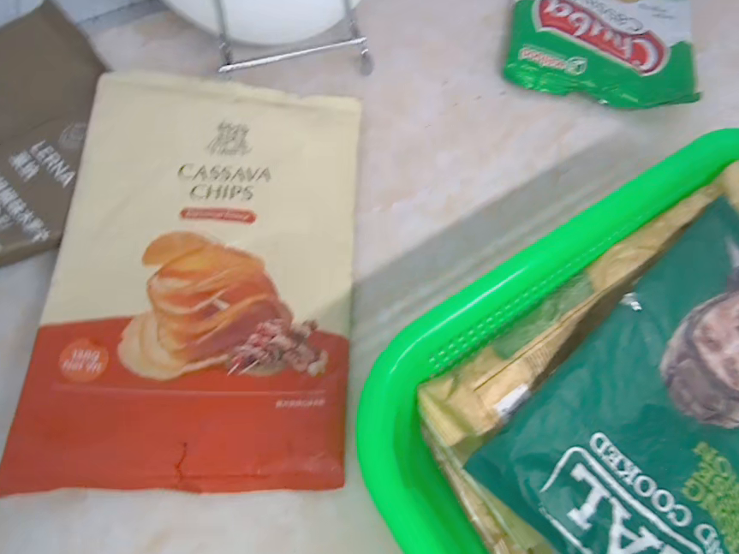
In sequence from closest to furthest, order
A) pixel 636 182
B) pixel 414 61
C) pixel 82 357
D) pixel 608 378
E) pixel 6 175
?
pixel 608 378 → pixel 636 182 → pixel 82 357 → pixel 6 175 → pixel 414 61

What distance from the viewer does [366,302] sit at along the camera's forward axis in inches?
16.58

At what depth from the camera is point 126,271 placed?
409mm

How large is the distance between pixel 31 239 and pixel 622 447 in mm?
397

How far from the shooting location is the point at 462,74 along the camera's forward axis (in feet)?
1.645

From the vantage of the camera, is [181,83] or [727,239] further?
[181,83]

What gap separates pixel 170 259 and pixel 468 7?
0.340m

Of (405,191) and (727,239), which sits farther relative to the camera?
(405,191)

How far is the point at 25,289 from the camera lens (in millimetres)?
428

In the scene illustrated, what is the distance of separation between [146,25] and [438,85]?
24.6 cm

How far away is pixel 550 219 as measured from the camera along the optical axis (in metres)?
0.446

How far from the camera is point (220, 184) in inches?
17.13

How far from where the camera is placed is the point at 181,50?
50.6 centimetres

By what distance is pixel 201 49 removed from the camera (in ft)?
1.667

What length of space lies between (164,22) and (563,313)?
1.318ft

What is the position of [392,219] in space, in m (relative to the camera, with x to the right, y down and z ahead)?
(0.022, -0.040, 0.446)

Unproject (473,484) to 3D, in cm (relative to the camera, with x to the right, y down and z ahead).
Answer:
(6.4, 11.5, 33.1)

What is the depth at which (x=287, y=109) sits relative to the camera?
1.524 feet

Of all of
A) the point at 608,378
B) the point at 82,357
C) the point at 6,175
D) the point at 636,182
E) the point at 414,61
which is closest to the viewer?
the point at 608,378

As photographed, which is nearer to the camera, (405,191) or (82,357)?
(82,357)

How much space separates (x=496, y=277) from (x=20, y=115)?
0.369 m

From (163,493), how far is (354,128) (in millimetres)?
278

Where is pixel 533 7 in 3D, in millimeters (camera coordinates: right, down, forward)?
(151, -227, 503)
